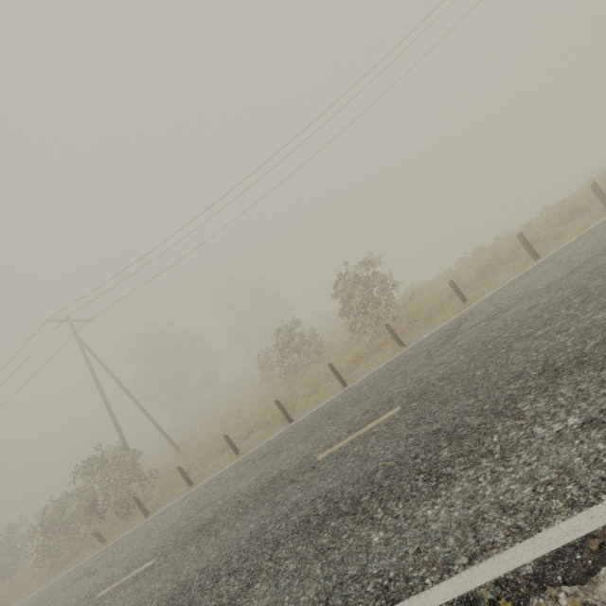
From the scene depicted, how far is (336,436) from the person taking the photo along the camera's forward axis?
23.9 feet

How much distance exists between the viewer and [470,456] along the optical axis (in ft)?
13.7

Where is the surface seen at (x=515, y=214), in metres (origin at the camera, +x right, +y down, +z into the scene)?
(15.60, -6.50, 22.23)

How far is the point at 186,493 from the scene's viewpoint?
1165 cm

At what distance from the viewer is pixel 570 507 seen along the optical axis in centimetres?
294

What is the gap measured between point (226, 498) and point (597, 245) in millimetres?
11486

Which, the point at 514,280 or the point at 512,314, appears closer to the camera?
the point at 512,314

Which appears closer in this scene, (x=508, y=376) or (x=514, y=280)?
(x=508, y=376)

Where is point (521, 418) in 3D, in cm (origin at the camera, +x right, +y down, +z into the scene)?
(301, 160, 418)

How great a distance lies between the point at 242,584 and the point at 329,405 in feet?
17.6

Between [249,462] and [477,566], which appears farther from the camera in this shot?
[249,462]

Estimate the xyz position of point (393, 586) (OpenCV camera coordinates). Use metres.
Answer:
(1.00, 3.15, 3.36)

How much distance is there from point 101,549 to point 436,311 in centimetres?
1665

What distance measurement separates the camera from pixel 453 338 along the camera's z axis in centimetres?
803

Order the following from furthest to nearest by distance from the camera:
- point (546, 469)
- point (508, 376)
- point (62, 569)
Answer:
point (62, 569)
point (508, 376)
point (546, 469)

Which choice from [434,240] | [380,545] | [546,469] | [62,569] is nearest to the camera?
[546,469]

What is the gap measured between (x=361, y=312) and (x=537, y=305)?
31.0 ft

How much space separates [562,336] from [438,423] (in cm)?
254

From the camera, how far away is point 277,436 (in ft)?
34.3

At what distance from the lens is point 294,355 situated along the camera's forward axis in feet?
84.1
